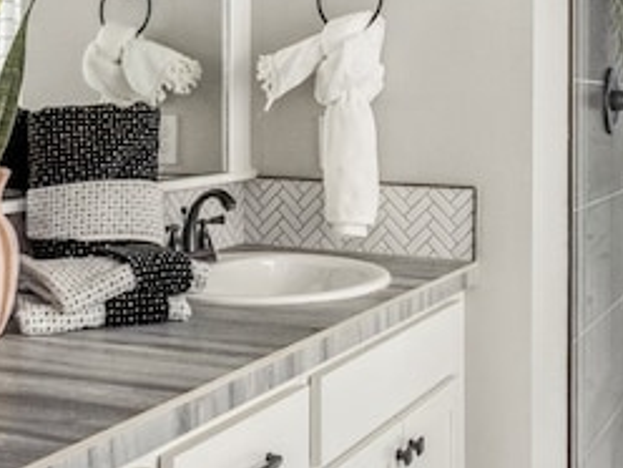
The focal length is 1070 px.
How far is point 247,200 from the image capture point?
2.43 meters

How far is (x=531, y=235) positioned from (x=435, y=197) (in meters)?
0.21

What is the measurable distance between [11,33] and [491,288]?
1101 mm

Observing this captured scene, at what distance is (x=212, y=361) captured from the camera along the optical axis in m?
1.37

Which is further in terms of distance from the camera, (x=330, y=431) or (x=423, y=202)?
(x=423, y=202)

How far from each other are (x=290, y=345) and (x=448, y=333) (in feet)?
2.35

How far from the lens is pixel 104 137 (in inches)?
68.4

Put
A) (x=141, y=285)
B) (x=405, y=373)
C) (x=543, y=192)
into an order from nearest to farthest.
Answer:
(x=141, y=285) < (x=405, y=373) < (x=543, y=192)

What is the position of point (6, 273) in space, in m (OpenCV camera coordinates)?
(-0.42, 0.05, 1.45)

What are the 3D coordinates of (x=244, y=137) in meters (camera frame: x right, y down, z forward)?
(-0.15, -0.22, 2.42)

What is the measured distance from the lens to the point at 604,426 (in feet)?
8.53

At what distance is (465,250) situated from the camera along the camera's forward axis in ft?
7.34

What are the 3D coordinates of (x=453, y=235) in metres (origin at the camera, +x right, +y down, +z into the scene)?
(0.29, 0.00, 2.24)

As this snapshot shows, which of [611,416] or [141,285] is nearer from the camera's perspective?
[141,285]

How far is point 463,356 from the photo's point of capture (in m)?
2.25

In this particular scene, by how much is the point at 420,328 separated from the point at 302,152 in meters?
0.59

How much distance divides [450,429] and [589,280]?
0.57 meters

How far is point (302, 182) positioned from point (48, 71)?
701 millimetres

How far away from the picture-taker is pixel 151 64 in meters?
2.15

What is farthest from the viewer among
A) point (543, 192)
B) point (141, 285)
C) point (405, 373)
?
point (543, 192)

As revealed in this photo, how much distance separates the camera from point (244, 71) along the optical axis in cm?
240

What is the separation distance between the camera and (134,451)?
1124 mm
